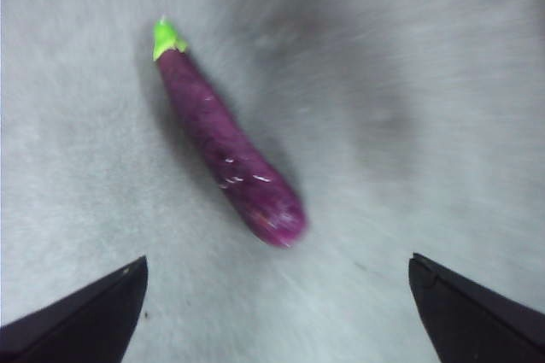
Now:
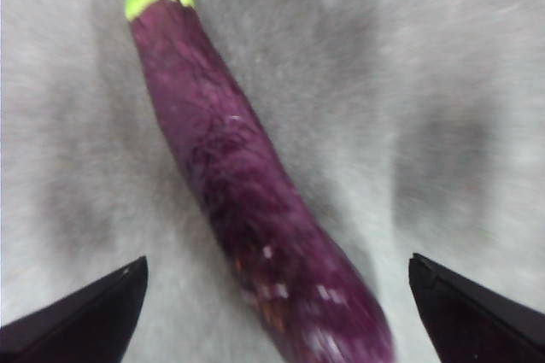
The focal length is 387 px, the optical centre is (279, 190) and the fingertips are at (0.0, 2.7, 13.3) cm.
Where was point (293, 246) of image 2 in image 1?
[242, 156]
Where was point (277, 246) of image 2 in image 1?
[234, 157]
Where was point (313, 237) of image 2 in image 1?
[253, 152]
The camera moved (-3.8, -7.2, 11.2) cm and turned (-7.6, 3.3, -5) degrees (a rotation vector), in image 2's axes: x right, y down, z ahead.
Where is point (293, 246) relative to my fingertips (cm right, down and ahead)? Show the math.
Match in image 1: (242, 156)
Lens distortion: small
With the camera's turn undone = (242, 156) rotated by (7.6, -3.3, 5) degrees = (224, 99)
Parallax in y = 99 - 246 = -147 px
Pixels from centre = 99 - 190 = -91 px
Depth = (focal length * move down - pixels from centre * move ahead) / parallax = (387 * (-7.2) - (-91) * 11.2) / (-147) = (-2786.4 - (-1019.2)) / (-147) = -1767.2 / (-147) = 12.0 cm
Right of the camera = (x - centre x) * depth / focal length = (293 - 279) * 12.0 / 387 = 0.4 cm
Down from the camera = (y - centre y) * depth / focal length = (246 - 190) * 12.0 / 387 = 1.7 cm
From the fingertips = (right, down, depth) - fingertips = (0.4, 1.7, 12.0) - (0.0, 2.7, 13.3) = (0.4, -1.0, -1.3) cm
Would the fingertips close on that exact spot? maybe
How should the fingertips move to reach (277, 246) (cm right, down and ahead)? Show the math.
Match in image 1: (234, 157)
Lens distortion: small
With the camera's turn undone = (234, 157) rotated by (7.6, -3.3, 5) degrees = (215, 99)
Parallax in y = 99 - 246 = -147 px
Pixels from centre = 99 - 190 = -91 px
Depth = (focal length * move down - pixels from centre * move ahead) / parallax = (387 * (-7.2) - (-91) * 11.2) / (-147) = (-2786.4 - (-1019.2)) / (-147) = -1767.2 / (-147) = 12.0 cm
Right of the camera = (x - centre x) * depth / focal length = (277 - 279) * 12.0 / 387 = -0.1 cm
Down from the camera = (y - centre y) * depth / focal length = (246 - 190) * 12.0 / 387 = 1.7 cm
From the fingertips = (right, down, depth) - fingertips = (-0.1, 1.7, 12.0) - (0.0, 2.7, 13.3) = (-0.1, -1.0, -1.3) cm
Would the fingertips close on that exact spot? maybe
